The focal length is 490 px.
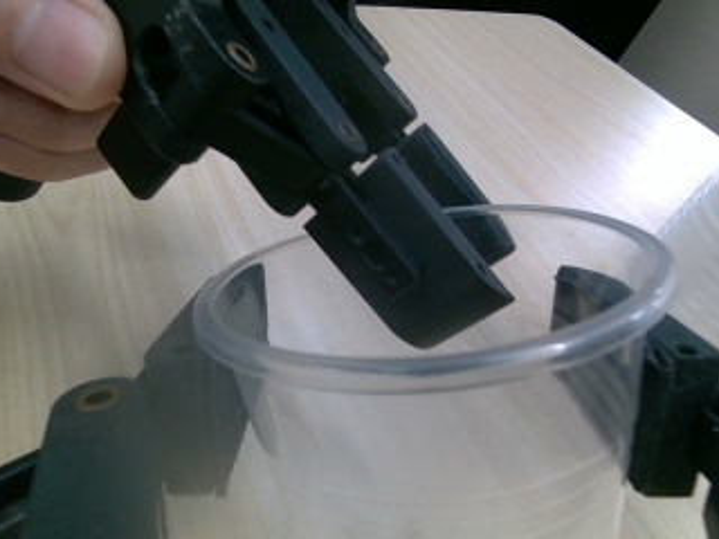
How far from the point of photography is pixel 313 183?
0.288 ft

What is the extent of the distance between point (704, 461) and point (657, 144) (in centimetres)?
41.1

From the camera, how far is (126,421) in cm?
6.2

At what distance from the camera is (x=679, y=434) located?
72mm

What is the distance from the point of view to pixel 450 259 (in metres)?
0.07

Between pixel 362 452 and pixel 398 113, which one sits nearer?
pixel 362 452

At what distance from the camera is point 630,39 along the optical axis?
123.8 cm

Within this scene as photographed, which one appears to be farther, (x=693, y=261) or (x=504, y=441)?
(x=693, y=261)

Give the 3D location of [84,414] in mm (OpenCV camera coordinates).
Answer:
(-36, 19, 64)

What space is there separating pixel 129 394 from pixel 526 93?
1.388 feet

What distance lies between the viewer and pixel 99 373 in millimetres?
172

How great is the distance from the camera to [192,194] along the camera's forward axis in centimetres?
24.2

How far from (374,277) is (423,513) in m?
0.04

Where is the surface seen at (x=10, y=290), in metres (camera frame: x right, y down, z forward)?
(-0.133, 0.008, 0.187)

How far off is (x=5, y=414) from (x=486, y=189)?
0.26m

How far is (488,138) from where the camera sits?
34.5 centimetres

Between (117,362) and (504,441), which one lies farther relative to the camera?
(117,362)
